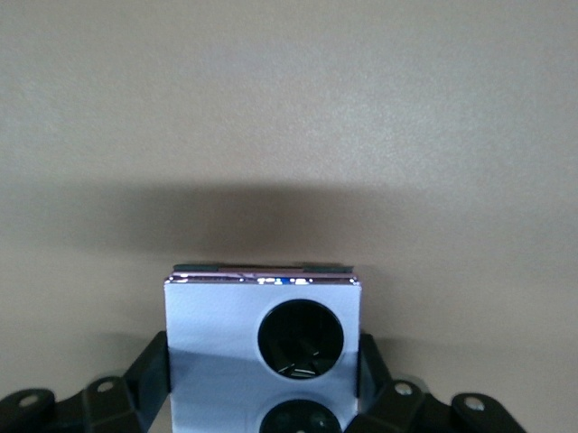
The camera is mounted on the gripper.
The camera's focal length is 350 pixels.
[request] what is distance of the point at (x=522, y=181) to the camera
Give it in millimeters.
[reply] Approximately 142 millimeters
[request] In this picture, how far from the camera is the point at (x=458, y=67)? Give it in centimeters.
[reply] Approximately 13.8 centimeters
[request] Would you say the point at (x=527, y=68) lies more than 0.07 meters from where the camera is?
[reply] Yes
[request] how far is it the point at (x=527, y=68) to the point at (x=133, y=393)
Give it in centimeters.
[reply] Approximately 18.9 centimeters
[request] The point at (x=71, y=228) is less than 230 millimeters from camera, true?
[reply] Yes
